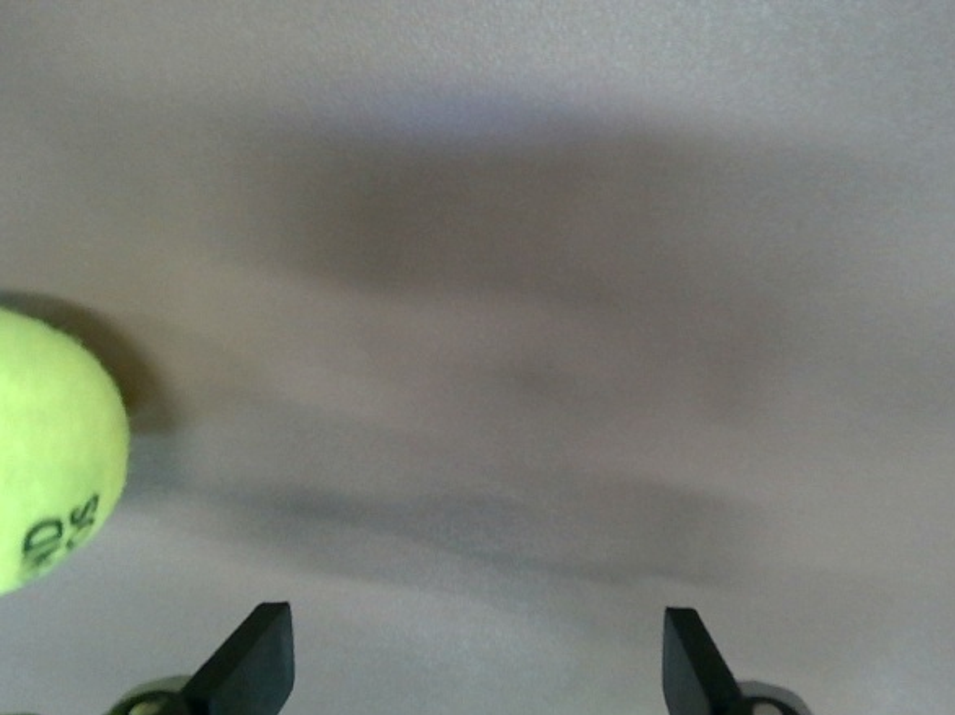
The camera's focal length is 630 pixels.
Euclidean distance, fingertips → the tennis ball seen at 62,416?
Around 11.2 cm
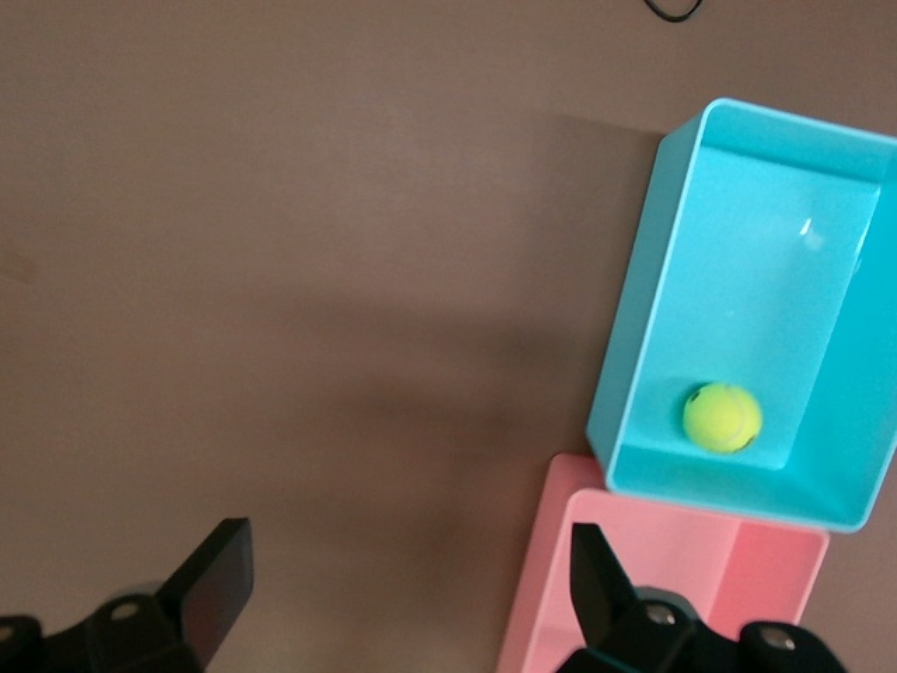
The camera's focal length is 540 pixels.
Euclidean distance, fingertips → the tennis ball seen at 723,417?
Around 42.6 cm
